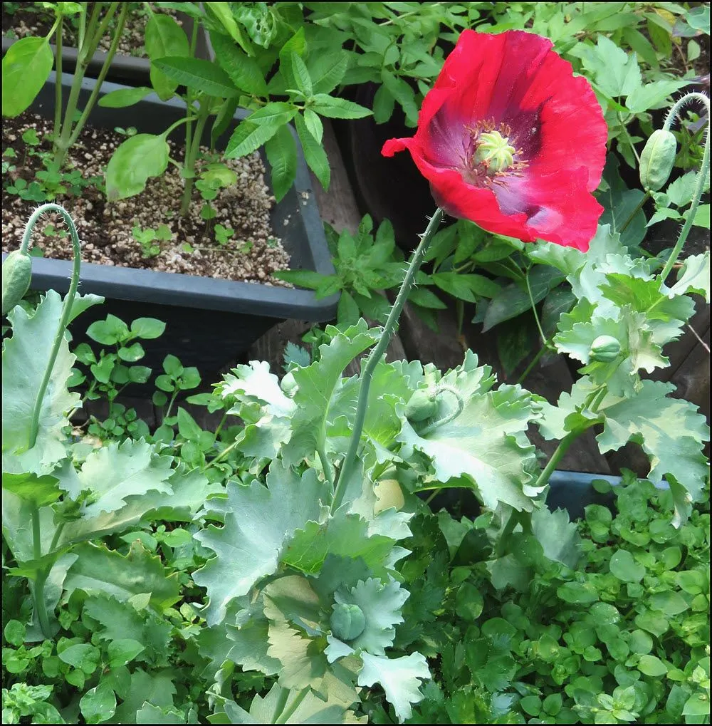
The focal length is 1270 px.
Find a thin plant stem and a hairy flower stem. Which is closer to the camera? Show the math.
Thin plant stem: pixel (379, 355), depth ~ 55.0 cm
Hairy flower stem: pixel (40, 397), depth ~ 61.9 cm
Depths: 55.0 < 61.9
Closer: thin plant stem
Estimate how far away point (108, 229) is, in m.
0.959
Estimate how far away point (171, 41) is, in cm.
89.7
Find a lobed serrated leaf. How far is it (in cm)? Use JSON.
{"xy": [255, 533], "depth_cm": 59.9}
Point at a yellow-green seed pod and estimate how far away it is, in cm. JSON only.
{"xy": [658, 159], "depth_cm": 65.1}
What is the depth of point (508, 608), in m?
0.755
